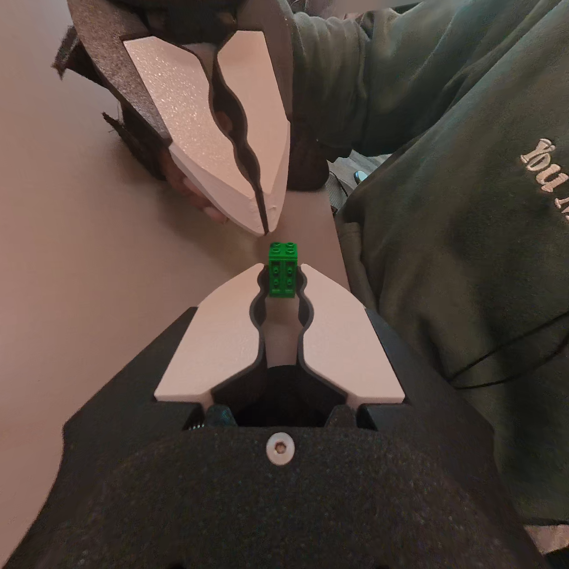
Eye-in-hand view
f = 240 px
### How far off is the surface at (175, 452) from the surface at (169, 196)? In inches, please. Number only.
6.9

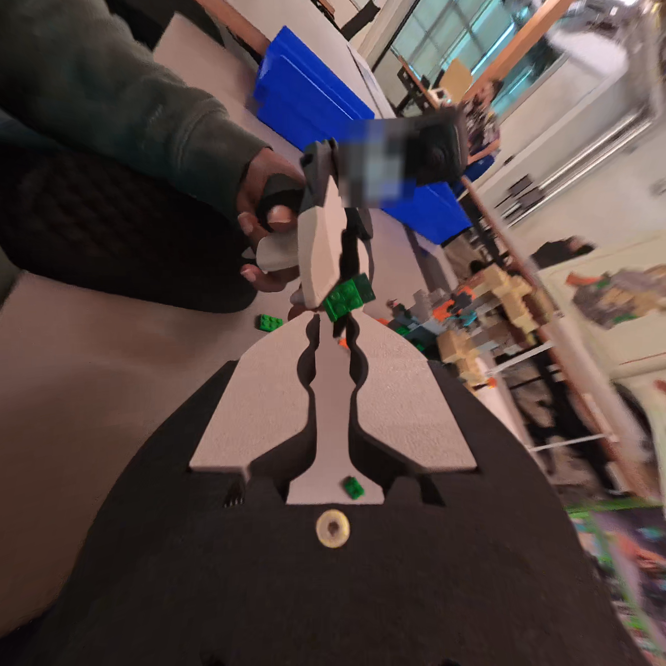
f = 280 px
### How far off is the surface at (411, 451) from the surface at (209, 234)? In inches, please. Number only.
10.8

